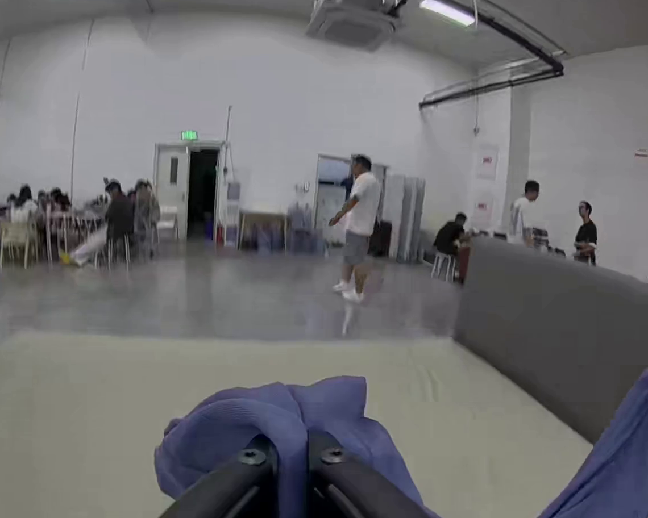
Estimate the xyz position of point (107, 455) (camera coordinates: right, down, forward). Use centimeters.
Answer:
(-47.6, 43.2, 51.6)

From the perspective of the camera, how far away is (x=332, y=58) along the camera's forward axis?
652.3 centimetres

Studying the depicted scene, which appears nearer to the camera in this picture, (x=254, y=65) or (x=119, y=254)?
(x=119, y=254)

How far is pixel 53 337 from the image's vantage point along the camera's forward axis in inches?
37.58

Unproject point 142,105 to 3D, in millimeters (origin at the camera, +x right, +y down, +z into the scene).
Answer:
(-3695, -3371, 5655)

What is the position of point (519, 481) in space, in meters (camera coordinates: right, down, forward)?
(0.508, 0.527, 0.581)

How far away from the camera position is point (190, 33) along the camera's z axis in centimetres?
556.4

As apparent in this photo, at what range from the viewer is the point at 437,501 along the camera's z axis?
1.763 ft

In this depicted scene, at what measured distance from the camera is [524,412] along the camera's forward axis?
2.900 feet

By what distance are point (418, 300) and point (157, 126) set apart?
19.715 ft

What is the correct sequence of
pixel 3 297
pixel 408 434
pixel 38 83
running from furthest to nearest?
pixel 38 83 → pixel 3 297 → pixel 408 434

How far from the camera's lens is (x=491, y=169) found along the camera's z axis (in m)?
7.297

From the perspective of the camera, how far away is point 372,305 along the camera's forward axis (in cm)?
390.6

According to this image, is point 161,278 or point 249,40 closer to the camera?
point 161,278

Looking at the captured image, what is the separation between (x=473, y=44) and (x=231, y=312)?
7768mm

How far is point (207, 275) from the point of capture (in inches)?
166.81

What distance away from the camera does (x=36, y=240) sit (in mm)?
3660

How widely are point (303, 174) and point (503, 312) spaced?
620.2 cm

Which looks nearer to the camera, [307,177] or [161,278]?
[161,278]

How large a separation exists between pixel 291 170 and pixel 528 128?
5.990 meters

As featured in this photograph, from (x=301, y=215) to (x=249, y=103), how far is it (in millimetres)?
2676

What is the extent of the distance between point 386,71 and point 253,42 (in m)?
3.115

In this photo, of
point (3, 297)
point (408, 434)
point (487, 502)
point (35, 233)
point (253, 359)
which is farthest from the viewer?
point (35, 233)
